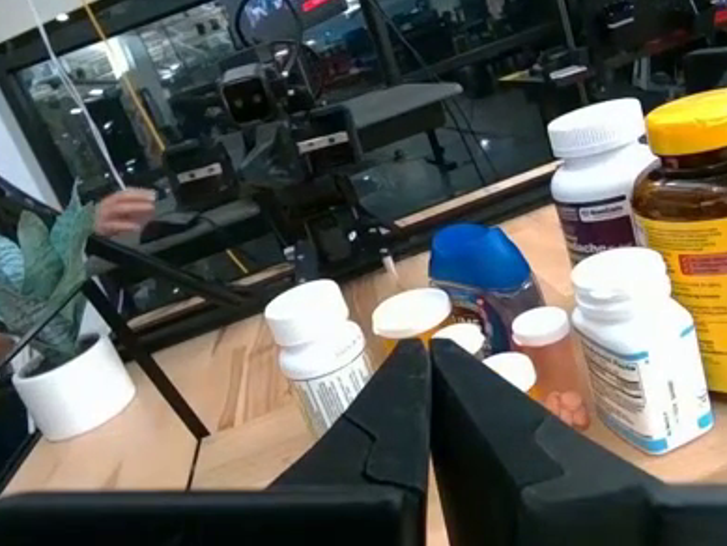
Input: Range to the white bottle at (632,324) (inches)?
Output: ~9.6 in
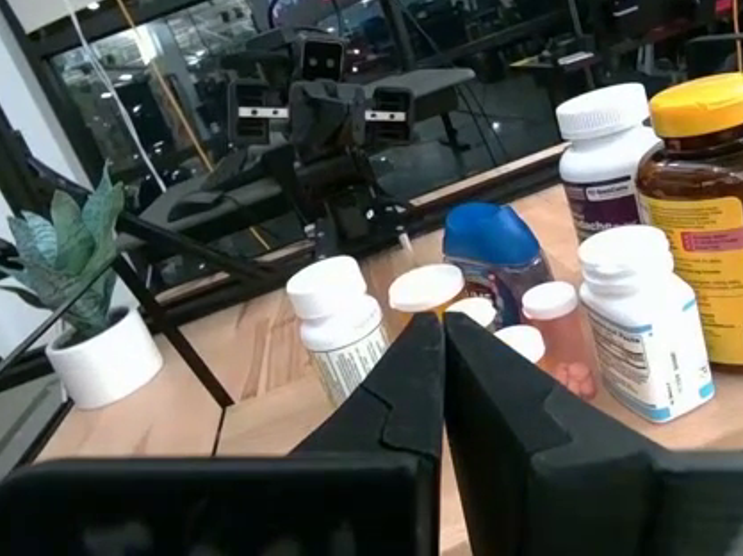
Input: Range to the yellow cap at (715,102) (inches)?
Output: ~9.4 in
